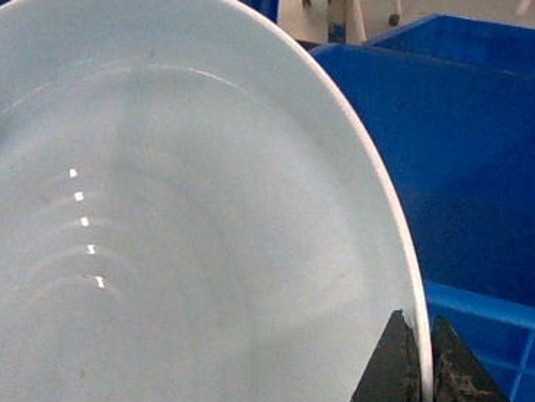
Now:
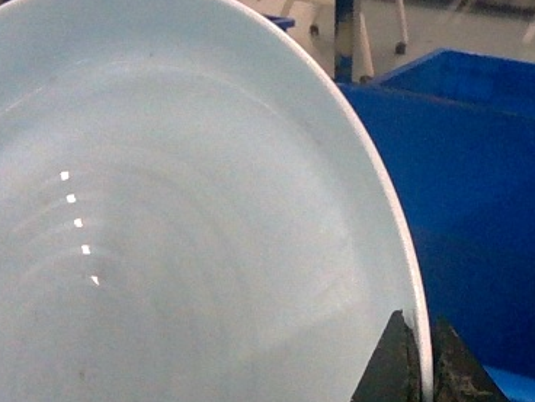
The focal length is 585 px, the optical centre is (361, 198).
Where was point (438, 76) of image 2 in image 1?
[432, 41]
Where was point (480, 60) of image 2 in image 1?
[474, 25]
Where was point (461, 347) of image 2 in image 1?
on the gripper
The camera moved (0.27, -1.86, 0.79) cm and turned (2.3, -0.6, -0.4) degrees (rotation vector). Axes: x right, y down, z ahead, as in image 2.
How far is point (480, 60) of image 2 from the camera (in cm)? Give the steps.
Same point in image 1: (474, 25)
Lens distortion: small
Without the rotation = (474, 25) rotated by (-2.3, 0.6, 0.4) degrees = (480, 51)
Shift in y = 51 - 60 = -9 px, too small to triangulate
Depth ~ 107.6 cm
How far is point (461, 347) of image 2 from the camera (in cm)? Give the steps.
Same point in image 1: it moves with the camera, so can't triangulate
Depth ~ 8.6 cm
